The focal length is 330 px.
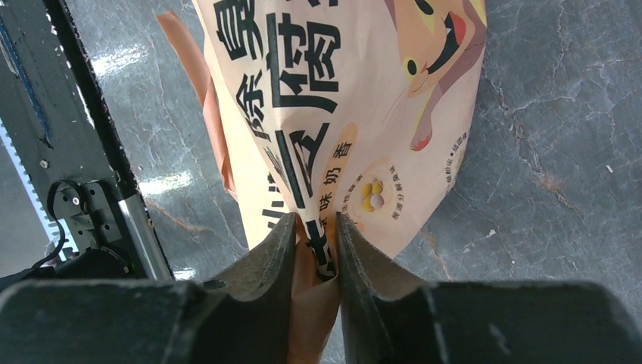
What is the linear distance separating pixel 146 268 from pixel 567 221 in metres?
0.407

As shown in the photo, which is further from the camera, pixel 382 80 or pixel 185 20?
pixel 185 20

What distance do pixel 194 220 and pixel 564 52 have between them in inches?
13.46

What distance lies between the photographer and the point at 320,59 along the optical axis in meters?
0.097

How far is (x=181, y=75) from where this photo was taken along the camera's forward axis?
293 mm

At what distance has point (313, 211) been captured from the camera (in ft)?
0.351

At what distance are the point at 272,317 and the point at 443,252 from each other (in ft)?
0.775

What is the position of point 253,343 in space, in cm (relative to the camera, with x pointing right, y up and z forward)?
(-1.2, -3.0, 6.1)

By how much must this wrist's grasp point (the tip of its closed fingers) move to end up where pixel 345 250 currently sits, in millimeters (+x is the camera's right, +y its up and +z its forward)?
(10, -4, -47)

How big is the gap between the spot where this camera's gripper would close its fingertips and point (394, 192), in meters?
0.040

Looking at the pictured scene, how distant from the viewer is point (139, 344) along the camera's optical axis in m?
0.031

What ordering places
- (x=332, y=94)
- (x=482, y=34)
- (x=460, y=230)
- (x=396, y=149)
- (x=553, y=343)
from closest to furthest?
(x=553, y=343), (x=332, y=94), (x=396, y=149), (x=482, y=34), (x=460, y=230)

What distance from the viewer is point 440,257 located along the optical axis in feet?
0.928

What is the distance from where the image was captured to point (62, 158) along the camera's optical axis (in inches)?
13.68

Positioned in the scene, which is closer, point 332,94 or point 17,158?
point 332,94

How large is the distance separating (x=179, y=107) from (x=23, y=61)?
0.588ft

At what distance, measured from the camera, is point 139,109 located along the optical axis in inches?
12.32

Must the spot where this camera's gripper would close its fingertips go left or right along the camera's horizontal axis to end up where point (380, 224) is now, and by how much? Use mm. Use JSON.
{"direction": "right", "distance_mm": 30}

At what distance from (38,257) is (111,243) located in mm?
135

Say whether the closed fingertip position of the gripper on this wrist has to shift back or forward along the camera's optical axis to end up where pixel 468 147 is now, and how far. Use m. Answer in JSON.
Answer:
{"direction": "forward", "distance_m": 0.103}

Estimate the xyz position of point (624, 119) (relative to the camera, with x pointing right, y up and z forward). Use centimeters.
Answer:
(21.2, 4.4, 22.4)

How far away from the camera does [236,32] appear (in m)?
0.102

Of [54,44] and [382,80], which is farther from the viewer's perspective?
[54,44]

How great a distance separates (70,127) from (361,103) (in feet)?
1.159

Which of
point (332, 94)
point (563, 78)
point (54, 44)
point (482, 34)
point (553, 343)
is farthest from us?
point (54, 44)

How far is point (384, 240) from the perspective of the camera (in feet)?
0.511

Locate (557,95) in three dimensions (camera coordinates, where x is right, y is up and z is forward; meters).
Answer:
(0.169, 0.062, 0.229)
